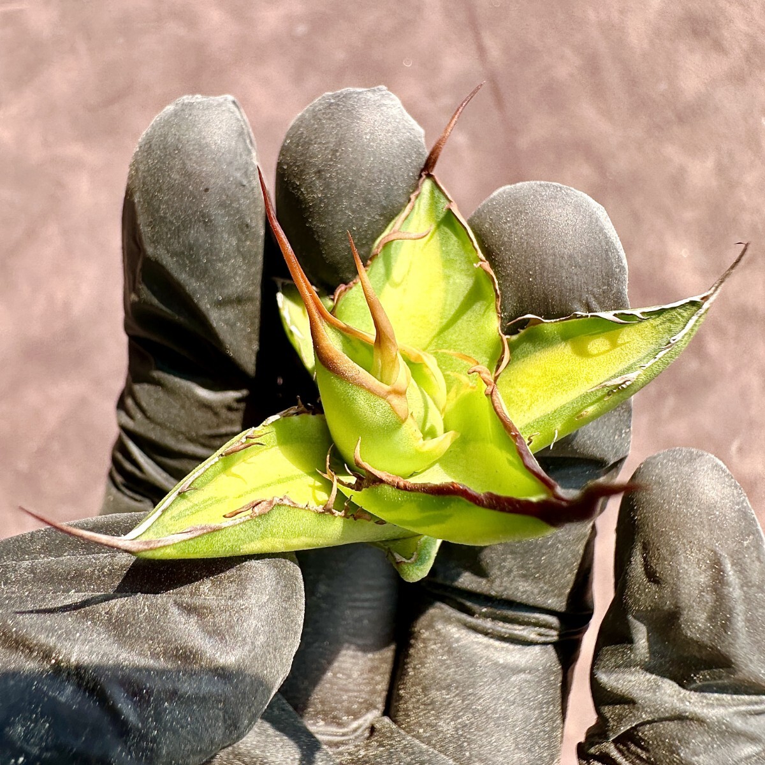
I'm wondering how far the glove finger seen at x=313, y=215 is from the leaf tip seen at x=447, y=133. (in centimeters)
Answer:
2.6 centimeters
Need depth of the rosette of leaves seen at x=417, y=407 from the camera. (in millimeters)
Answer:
130 millimeters
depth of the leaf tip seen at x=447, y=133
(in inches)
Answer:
5.4 inches
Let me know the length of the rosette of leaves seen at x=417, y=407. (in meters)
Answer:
0.085 meters
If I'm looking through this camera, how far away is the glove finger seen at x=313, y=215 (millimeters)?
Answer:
154 millimeters
